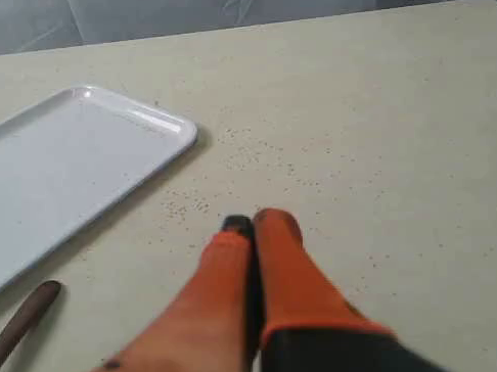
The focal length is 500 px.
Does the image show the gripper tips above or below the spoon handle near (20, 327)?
above
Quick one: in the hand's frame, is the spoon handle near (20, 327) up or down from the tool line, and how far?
down 15.3cm
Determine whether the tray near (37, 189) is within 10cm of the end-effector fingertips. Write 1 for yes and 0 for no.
0
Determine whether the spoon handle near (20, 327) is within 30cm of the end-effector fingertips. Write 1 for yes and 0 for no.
1
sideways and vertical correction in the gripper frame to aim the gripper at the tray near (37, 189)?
left 17.7cm, then down 13.3cm
